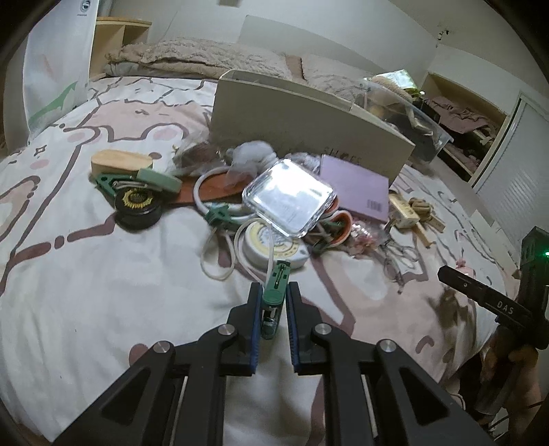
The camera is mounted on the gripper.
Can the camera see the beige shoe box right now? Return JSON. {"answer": true}
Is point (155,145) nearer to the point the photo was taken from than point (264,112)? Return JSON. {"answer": false}
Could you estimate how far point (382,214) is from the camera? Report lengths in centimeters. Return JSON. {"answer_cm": 22.9}
